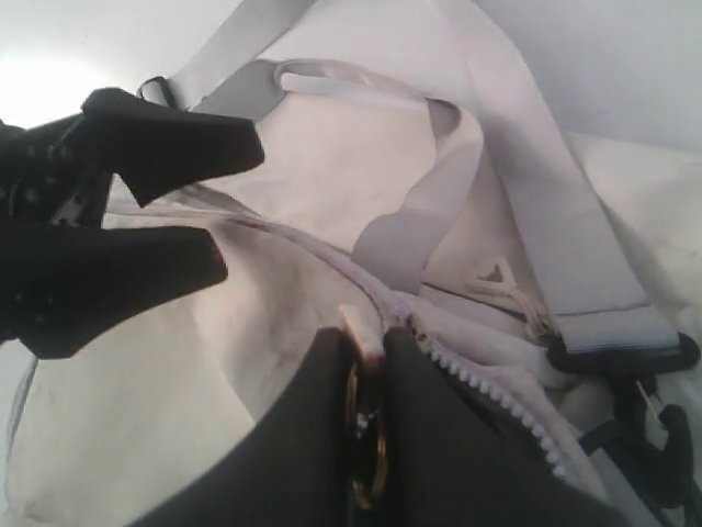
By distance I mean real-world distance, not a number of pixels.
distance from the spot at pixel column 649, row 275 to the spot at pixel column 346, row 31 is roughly 26.3 cm
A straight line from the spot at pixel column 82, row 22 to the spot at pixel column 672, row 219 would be 56.9 cm long.
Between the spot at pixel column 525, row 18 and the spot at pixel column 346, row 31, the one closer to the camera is the spot at pixel column 525, row 18.
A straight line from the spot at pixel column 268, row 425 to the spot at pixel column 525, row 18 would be 32.1 cm long.
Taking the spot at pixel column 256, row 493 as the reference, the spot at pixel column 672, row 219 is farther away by 17.7 cm.
